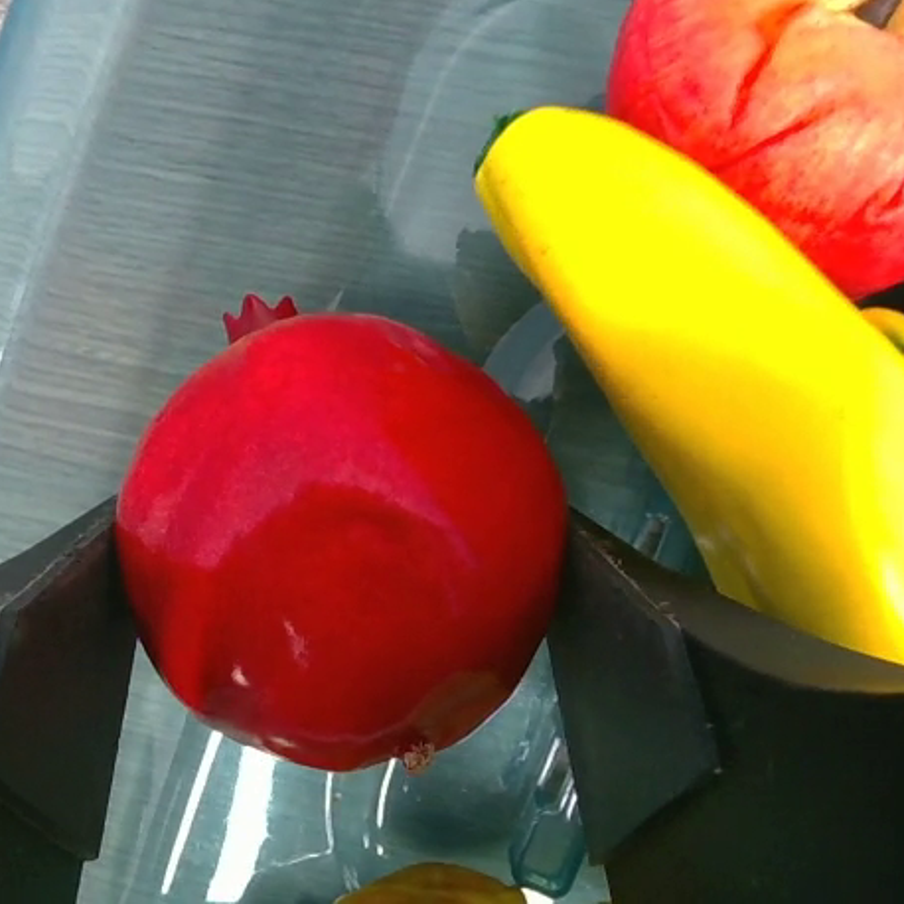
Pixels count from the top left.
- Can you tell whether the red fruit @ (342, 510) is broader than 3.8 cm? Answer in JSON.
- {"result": true}
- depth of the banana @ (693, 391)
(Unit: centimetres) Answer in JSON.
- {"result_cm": 10.4}
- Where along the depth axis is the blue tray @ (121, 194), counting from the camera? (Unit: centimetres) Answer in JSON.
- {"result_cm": 17.8}
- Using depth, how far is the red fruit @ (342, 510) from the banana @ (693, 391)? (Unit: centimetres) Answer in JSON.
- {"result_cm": 5.0}
